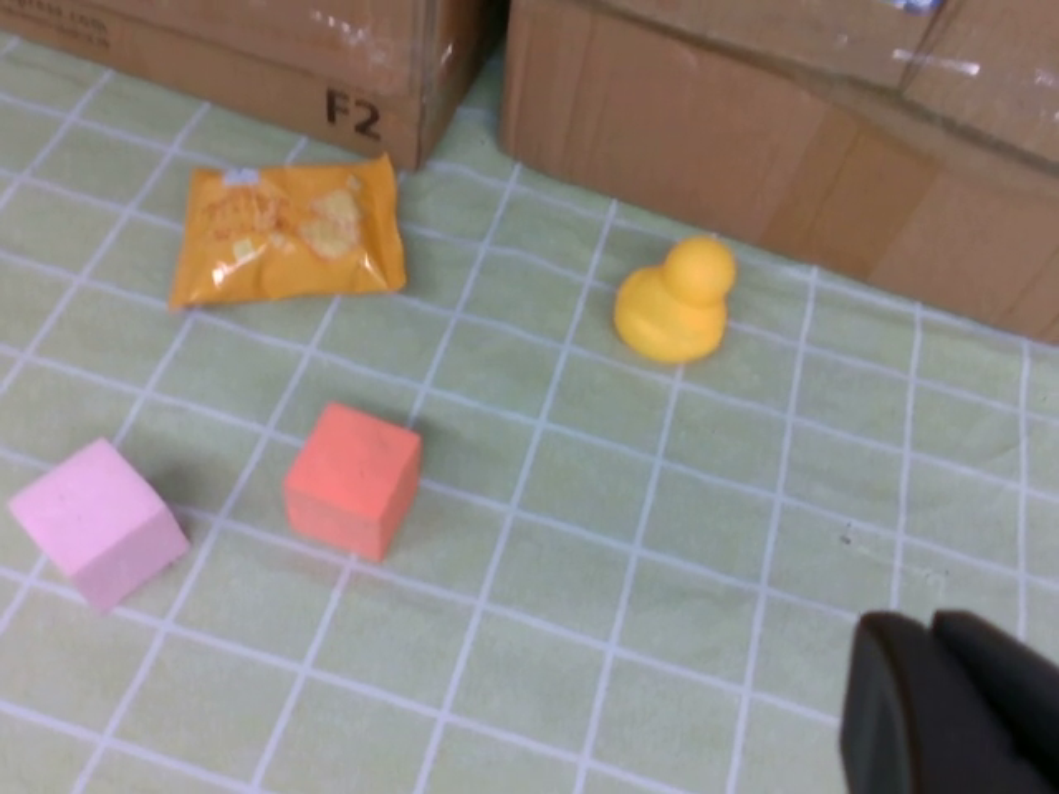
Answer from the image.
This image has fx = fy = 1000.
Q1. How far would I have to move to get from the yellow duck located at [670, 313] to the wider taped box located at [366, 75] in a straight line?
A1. About 160 millimetres.

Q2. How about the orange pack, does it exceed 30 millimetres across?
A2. yes

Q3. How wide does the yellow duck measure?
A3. Best guess: 44 millimetres.

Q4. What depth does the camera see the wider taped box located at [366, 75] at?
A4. Maybe 417 millimetres.

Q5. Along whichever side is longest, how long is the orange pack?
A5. Somewhere around 84 millimetres.

